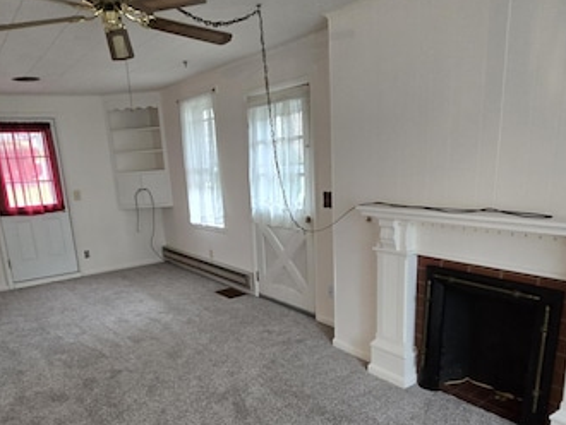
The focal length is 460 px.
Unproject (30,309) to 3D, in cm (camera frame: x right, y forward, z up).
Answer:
(-271, 478, -106)

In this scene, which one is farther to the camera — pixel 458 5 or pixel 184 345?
pixel 184 345

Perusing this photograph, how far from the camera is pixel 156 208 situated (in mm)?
6544

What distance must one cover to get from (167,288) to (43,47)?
2.84 m

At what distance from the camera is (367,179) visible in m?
3.10

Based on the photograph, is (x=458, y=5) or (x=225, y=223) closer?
(x=458, y=5)

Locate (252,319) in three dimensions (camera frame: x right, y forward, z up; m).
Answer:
(-0.28, 4.15, -1.00)

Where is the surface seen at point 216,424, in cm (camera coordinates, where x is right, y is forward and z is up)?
(-38, 248, -121)

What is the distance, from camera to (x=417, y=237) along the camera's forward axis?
281cm

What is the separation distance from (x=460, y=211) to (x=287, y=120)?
6.59ft

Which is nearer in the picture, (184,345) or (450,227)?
(450,227)

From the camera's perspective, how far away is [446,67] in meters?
2.59

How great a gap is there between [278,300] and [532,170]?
285 centimetres

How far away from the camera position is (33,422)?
256 centimetres

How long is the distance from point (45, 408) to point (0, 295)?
3243 millimetres

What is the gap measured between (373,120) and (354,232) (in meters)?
0.76

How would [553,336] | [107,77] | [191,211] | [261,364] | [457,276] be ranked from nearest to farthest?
[553,336] → [457,276] → [261,364] → [107,77] → [191,211]

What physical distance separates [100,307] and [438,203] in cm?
364

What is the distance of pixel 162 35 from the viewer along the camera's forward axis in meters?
3.39

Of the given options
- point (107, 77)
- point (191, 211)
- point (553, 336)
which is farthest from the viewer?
point (191, 211)

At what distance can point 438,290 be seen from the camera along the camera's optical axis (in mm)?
2776

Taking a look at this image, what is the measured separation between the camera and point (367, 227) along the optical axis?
10.4ft

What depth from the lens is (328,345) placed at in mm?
3521
